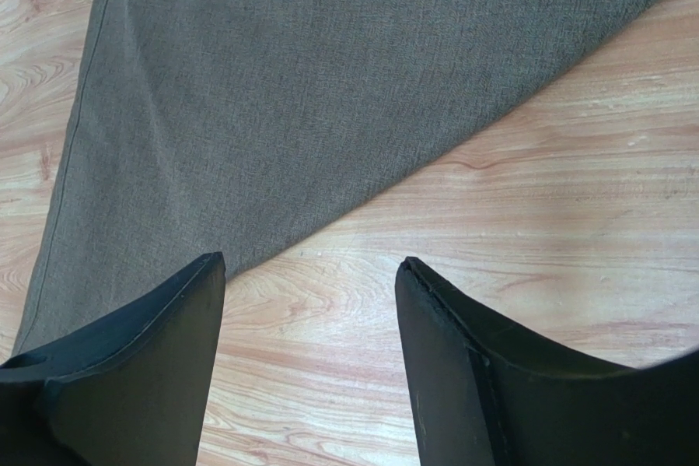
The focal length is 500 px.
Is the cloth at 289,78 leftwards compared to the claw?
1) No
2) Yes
2
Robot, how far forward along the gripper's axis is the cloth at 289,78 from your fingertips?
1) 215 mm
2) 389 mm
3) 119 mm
1
